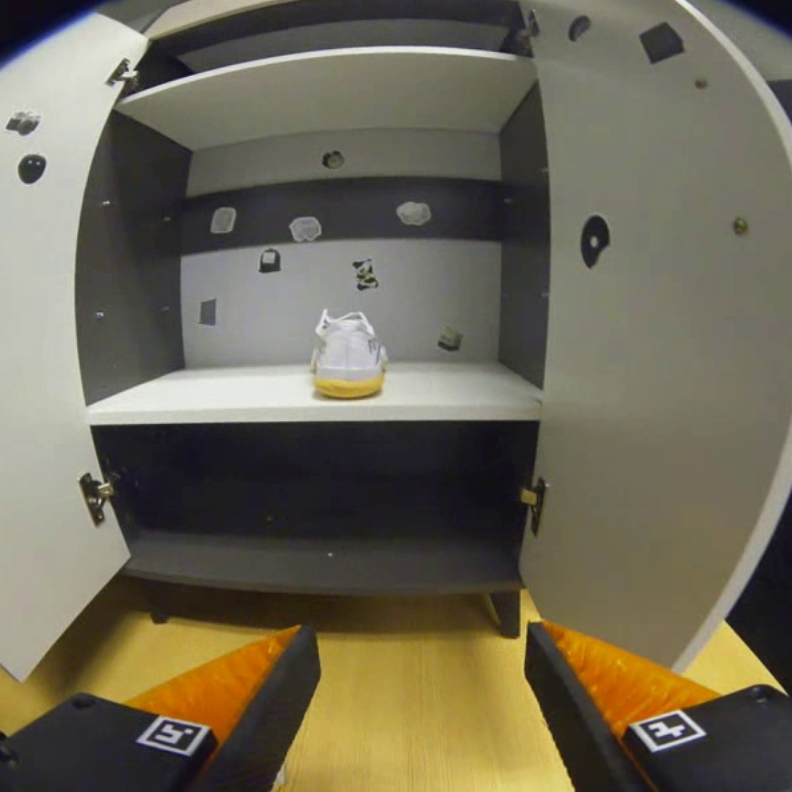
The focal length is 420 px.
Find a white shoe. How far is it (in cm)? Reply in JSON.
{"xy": [347, 362], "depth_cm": 34.4}
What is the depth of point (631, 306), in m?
0.204
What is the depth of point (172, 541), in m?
0.448
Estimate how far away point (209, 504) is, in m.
0.545
